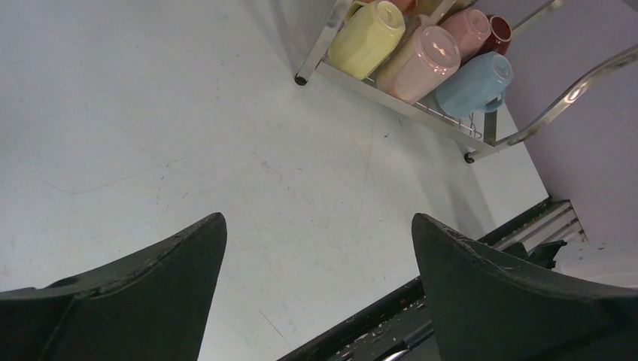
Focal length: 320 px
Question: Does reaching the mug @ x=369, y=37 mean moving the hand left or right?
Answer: right

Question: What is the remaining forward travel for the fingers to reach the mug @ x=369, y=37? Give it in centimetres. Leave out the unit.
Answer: 36.8

